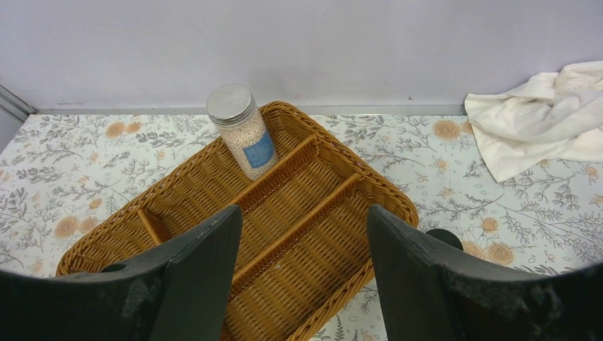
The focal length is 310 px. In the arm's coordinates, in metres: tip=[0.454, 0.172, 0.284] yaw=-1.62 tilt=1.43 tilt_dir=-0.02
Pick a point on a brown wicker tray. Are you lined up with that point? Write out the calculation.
Brown wicker tray: at (178, 192)
Going straight down, the gripper lands at: (336, 296)
Offset right in the picture ≈ -0.232 m
Offset up in the picture ≈ 0.157 m
Picture right, in the arm's axes = (cos(yaw), sin(yaw)) = (cos(-1.62), sin(-1.62)) = (-0.049, -0.999)
Picture up, in the arm's axes = (-sin(yaw), cos(yaw)) = (0.999, -0.049)
Move = offset right × picture right + offset up × picture up = -0.232 × (-0.049, -0.999) + 0.157 × (0.999, -0.049) = (0.168, 0.224) m
New position = tip + move = (0.454, 0.172) + (0.168, 0.224) = (0.622, 0.396) m
Length of the move = √(0.168² + 0.224²) = 0.280 m
Lined up (within 0.02 m)? 0.280 ≥ 0.02, so no
